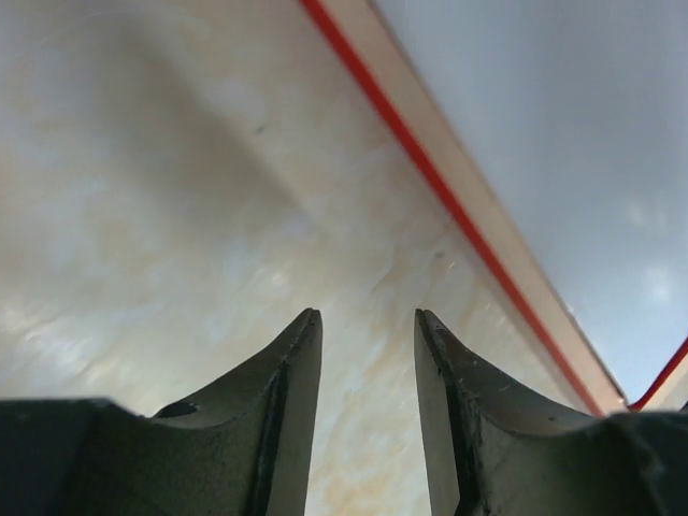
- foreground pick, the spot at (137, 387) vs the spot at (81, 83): the spot at (81, 83)
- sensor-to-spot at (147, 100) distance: 17.2 cm
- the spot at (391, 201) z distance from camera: 22.1 cm
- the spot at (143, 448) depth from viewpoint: 4.0 cm
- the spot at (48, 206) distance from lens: 16.9 cm
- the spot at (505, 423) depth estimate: 6.0 cm
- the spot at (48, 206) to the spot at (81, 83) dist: 4.5 cm
